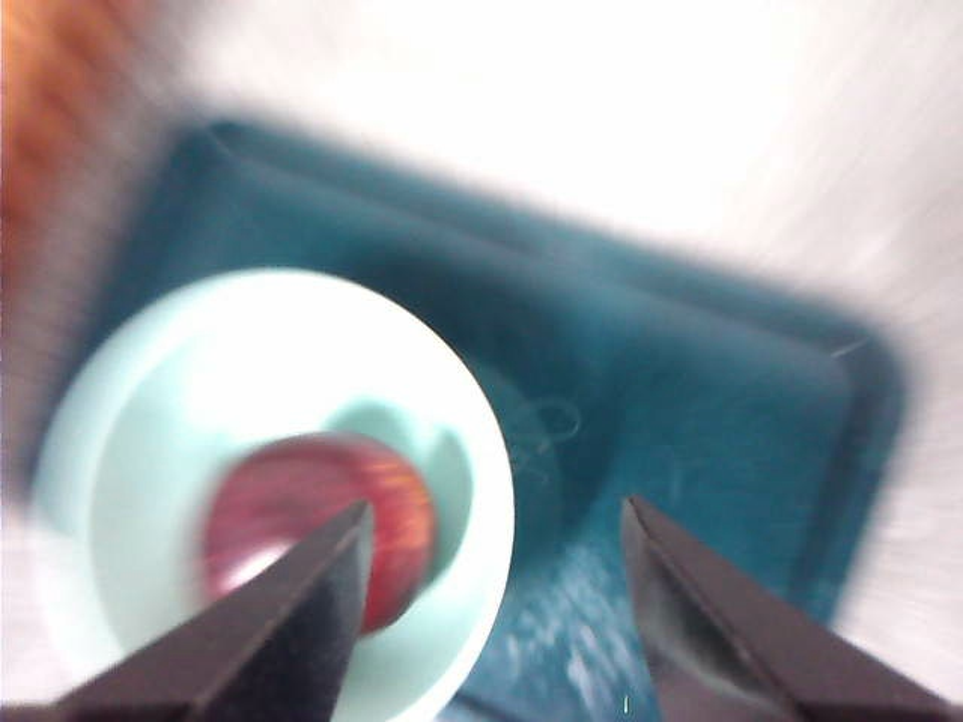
hand lateral shift for the dark tray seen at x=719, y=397 - right 6.7 centimetres
the dark tray approach-axis distance ahead of gripper - 8.2 centimetres
